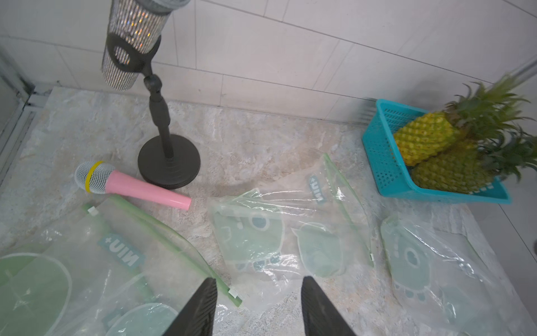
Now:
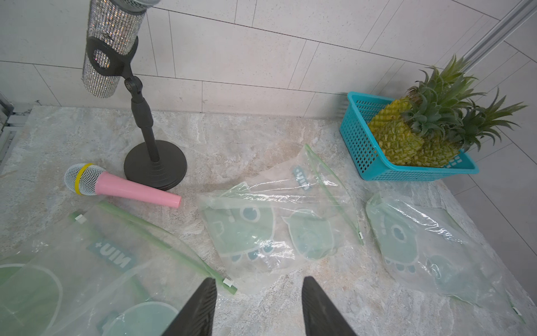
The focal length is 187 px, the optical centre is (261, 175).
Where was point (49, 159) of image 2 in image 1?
[66, 145]
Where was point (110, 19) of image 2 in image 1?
[132, 18]
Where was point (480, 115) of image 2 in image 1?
[527, 144]
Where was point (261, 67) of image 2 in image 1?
[287, 64]
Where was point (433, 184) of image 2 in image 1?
[456, 207]
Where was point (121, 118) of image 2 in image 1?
[138, 107]
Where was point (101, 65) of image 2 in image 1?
[120, 61]
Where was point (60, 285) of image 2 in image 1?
[70, 276]
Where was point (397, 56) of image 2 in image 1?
[438, 65]
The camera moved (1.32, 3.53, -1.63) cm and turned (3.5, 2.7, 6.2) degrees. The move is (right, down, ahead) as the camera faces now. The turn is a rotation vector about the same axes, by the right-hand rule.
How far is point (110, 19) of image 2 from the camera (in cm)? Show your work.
Same point in image 1: (132, 18)
Lens distortion: small, but non-square pixels can throw off triangulation
Estimated depth ≈ 17.6 cm
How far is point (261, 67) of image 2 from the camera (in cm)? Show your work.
Same point in image 1: (287, 64)
Lens distortion: small, but non-square pixels can throw off triangulation
Estimated depth ≈ 45.9 cm
